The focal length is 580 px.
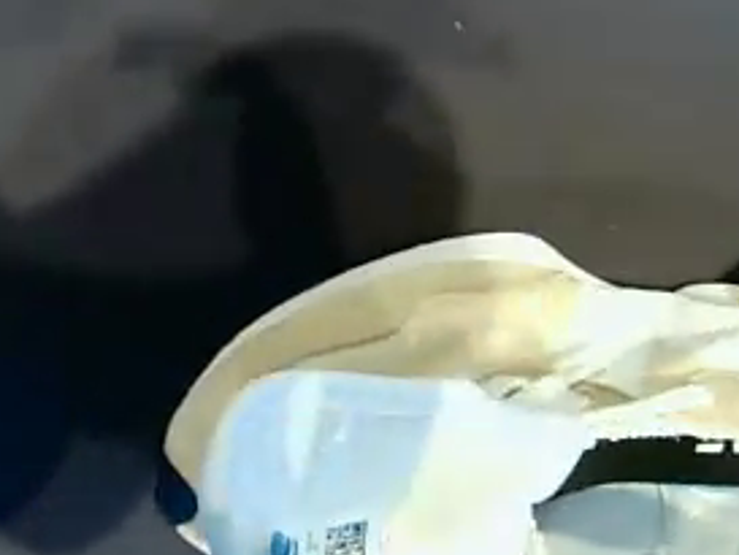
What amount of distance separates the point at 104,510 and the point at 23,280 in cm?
9.0

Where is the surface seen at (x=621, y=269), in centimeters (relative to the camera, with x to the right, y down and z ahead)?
(10.3, -0.6, 21.8)

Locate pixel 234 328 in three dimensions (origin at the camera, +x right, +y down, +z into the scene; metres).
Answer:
(-0.045, 0.017, 0.187)

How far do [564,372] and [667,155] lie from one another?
0.111m

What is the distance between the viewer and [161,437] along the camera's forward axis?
185mm

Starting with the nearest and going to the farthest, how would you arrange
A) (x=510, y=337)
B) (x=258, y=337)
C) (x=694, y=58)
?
(x=258, y=337), (x=510, y=337), (x=694, y=58)

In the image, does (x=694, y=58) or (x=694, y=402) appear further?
(x=694, y=58)

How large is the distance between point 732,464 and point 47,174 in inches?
11.11

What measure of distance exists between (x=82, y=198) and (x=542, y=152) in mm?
163

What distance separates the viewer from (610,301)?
19.3 cm

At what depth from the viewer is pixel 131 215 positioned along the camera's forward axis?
17.6 cm

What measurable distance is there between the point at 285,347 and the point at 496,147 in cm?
10.6

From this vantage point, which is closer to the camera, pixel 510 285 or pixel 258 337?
pixel 258 337

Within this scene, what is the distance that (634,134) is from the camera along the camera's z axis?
215 millimetres

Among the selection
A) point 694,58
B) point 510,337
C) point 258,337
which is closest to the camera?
point 258,337

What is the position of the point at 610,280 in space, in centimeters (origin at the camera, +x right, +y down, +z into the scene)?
(9.8, -0.2, 21.8)

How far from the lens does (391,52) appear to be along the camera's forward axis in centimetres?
19.0

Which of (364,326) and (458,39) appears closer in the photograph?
(364,326)

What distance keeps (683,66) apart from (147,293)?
242mm

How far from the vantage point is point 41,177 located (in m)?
0.168

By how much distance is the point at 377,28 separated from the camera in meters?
0.188

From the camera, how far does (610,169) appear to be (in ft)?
0.700

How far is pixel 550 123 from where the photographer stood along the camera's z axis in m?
0.206
